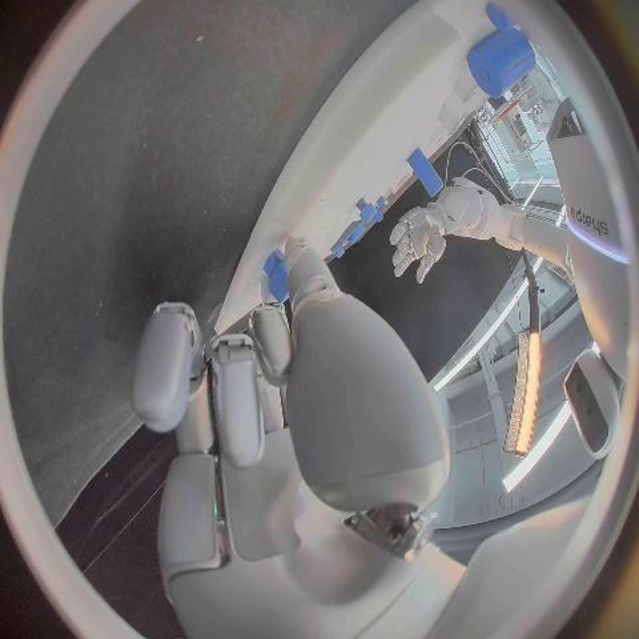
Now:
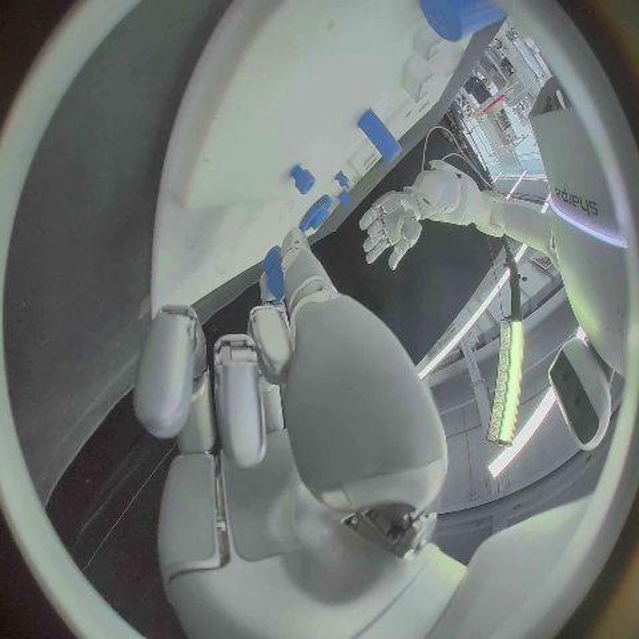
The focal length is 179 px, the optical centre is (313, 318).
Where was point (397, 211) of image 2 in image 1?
[422, 226]
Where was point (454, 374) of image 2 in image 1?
[471, 386]
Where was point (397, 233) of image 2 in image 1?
[422, 248]
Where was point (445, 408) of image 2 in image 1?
[460, 421]
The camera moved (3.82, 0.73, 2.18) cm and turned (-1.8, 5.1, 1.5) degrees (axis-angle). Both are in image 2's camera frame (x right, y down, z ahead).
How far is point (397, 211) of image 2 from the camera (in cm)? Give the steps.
Same point in image 1: (422, 226)
Lens distortion: too large to triangulate
Estimated depth ≈ 32.4 cm
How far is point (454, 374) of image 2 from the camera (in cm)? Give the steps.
Same point in image 1: (471, 386)
Lens distortion: too large to triangulate
Estimated depth ≈ 231.5 cm
